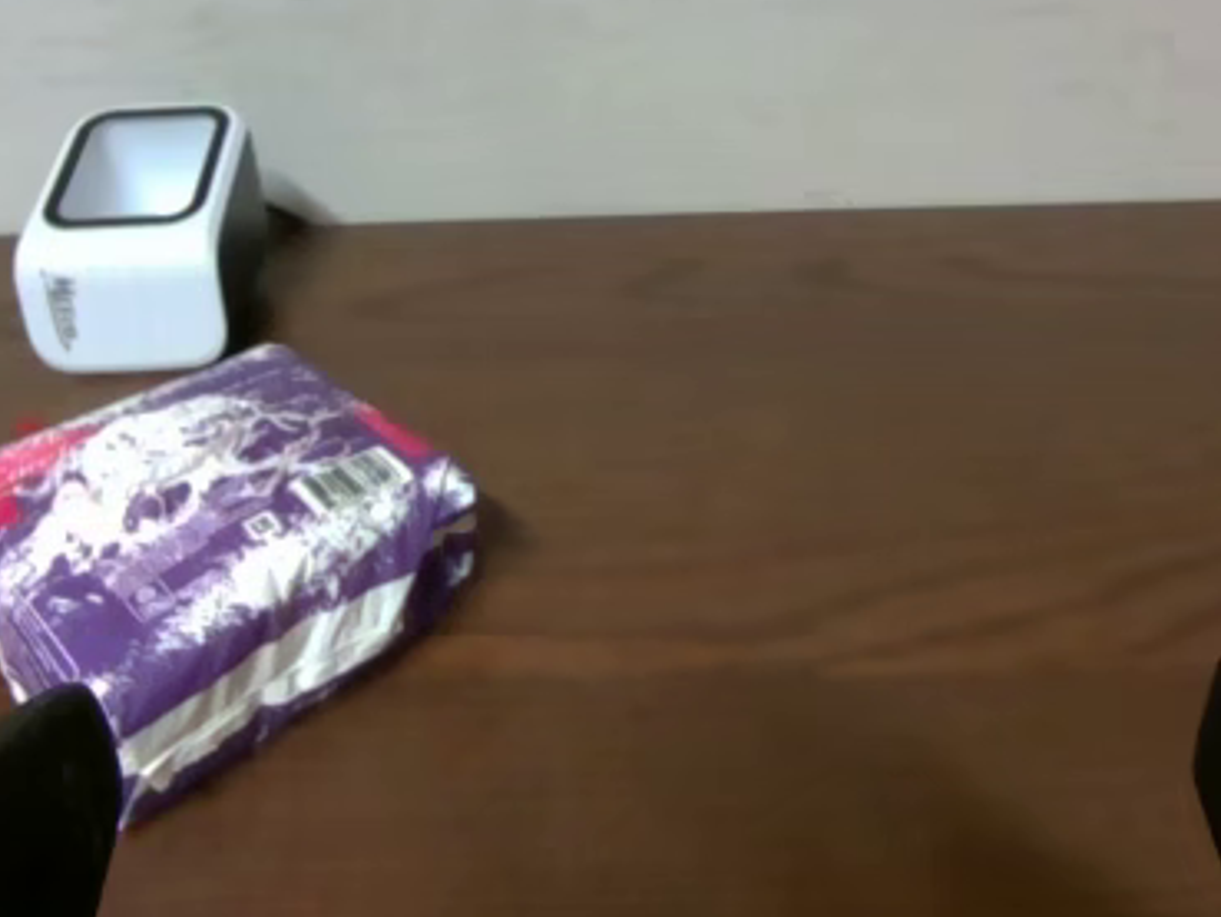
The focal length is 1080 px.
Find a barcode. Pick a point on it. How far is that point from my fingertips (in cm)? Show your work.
Where the fingertips would meet: pixel (633, 774), depth ≈ 9.5 cm
Barcode: pixel (368, 471), depth ≈ 31.1 cm
Forward = object depth - fingertip depth = 31.1 - 9.5 = 21.6 cm
Right of the fingertips ≈ -7.7 cm
Down from the fingertips ≈ -0.8 cm
Distance = √(forward² + right² + down²) = √(21.6² + (-7.7)² + (-0.8)²) = 22.9 cm
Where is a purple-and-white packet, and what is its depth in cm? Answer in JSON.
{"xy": [206, 544], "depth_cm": 28.1}
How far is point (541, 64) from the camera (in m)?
0.569
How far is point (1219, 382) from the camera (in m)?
0.443
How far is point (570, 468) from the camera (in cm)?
40.5
